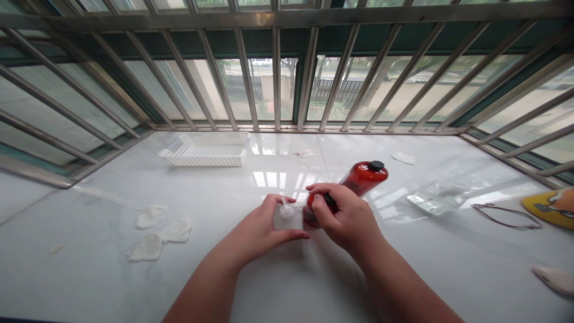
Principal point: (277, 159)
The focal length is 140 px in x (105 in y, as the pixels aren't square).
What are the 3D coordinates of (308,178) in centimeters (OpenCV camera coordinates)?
(21.1, 17.2, 95.4)

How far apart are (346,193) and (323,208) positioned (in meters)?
0.048

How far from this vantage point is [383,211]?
1.322 meters

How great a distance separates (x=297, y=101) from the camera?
1.923 feet

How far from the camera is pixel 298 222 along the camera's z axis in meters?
0.281

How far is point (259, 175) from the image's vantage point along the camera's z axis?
4.531 ft

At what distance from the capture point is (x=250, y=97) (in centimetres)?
50.9

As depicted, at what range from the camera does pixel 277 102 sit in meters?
0.517

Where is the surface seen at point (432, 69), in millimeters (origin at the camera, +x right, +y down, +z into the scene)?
(7392, -5705, 6592)

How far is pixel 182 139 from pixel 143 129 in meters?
0.330

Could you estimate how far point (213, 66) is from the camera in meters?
0.431

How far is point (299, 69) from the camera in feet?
1.582

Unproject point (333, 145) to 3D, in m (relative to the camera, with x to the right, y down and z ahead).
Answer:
(0.265, -0.092, 0.665)

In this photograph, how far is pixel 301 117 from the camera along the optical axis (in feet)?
1.882
